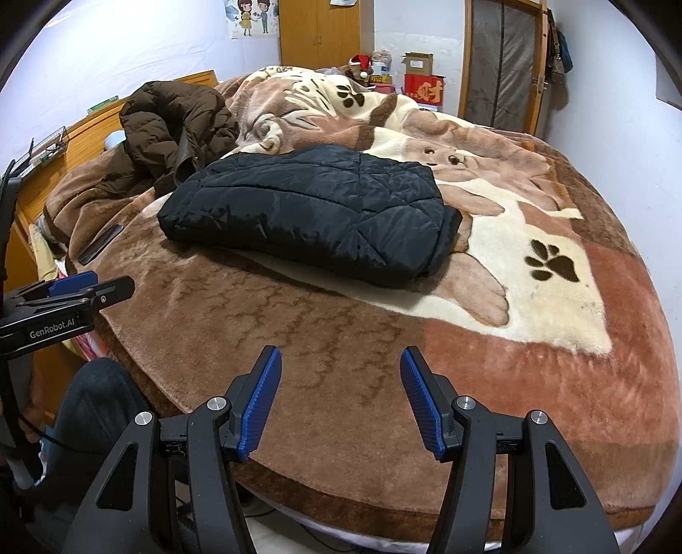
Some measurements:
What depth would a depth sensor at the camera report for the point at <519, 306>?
about 32 cm
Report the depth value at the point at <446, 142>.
about 73 cm
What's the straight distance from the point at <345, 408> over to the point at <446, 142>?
about 86 cm
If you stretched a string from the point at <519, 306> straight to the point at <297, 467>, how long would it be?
about 36 cm
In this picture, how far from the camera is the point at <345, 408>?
about 24 cm
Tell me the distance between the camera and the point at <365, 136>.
about 71 cm
